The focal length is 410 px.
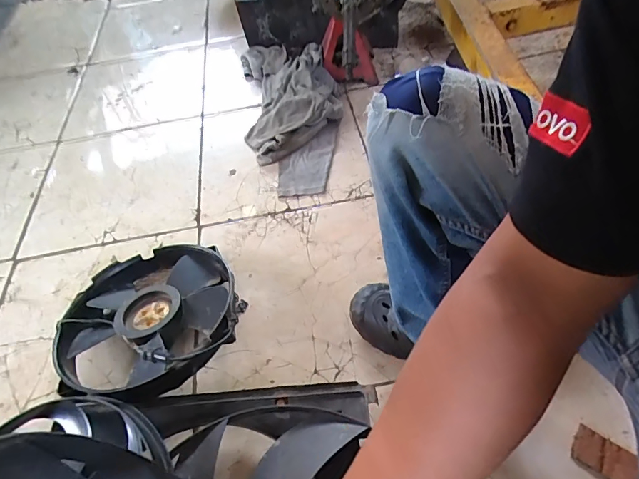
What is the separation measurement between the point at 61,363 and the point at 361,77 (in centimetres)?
89.5

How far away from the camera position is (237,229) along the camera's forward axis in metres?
0.865

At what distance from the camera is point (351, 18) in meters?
0.757

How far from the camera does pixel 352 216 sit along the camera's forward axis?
838 millimetres

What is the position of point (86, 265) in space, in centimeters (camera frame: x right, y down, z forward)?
(-47.1, 5.3, 83.8)

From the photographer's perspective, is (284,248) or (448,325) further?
(284,248)

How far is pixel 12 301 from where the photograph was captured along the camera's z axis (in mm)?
801

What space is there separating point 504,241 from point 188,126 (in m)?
0.995

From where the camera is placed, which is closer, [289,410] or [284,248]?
[289,410]

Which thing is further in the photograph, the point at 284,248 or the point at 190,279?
the point at 284,248

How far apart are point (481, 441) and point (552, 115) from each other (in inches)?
7.85

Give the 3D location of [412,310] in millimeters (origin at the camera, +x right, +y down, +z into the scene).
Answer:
(126, 96, 560)

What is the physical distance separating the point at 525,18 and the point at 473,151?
2.389ft

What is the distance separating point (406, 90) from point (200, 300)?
0.478 metres

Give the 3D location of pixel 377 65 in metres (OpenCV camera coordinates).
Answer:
(0.151, -0.451, 1.077)

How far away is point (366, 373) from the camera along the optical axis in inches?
26.31

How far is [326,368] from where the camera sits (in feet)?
2.245

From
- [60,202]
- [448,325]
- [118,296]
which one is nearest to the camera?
[448,325]

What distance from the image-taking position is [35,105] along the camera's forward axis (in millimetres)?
1142

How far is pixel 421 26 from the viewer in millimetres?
1143

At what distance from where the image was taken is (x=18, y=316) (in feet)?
2.493

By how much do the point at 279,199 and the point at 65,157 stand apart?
1.928 feet

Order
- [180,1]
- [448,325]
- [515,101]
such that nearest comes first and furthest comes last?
[448,325] → [515,101] → [180,1]
